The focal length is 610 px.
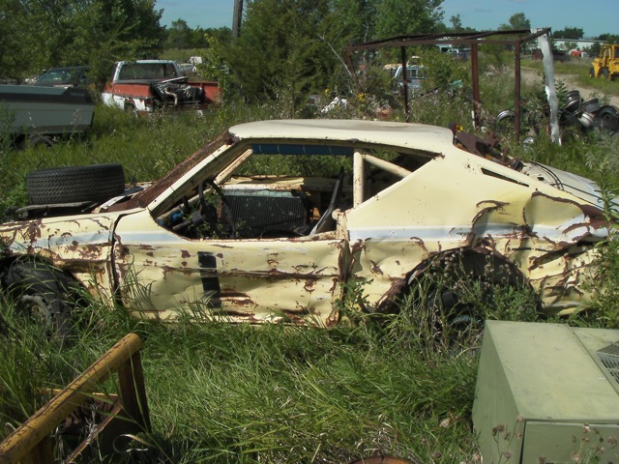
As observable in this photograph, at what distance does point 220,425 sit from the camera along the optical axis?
9.20ft

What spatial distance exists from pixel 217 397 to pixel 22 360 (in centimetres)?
95

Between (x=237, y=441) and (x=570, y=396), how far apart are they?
4.74 ft

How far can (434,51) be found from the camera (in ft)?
44.2

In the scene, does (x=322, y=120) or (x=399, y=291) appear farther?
(x=322, y=120)

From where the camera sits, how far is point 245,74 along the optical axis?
46.6 ft

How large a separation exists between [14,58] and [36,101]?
4682mm

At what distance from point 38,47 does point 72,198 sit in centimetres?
1641

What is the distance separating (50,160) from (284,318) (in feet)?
17.8

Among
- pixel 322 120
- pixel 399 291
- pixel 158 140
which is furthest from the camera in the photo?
pixel 158 140

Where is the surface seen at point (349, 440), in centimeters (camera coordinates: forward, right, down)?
(271, 18, 93)

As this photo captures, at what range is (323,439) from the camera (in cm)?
268

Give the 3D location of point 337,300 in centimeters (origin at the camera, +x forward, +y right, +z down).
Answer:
(353, 16, 40)

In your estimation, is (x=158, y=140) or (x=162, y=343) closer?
(x=162, y=343)

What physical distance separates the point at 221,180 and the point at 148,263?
46.5 inches

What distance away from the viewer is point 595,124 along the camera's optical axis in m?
10.6

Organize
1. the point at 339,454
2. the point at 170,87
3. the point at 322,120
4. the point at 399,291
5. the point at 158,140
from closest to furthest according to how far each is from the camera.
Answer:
1. the point at 339,454
2. the point at 399,291
3. the point at 322,120
4. the point at 158,140
5. the point at 170,87

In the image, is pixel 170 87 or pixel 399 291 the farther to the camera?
pixel 170 87

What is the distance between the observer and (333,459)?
2637 millimetres

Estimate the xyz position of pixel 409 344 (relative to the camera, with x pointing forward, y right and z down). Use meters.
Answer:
(3.38, 0.56, 0.63)

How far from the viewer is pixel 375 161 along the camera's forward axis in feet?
12.2

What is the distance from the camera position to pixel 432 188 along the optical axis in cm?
347

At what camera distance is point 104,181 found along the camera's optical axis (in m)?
4.48
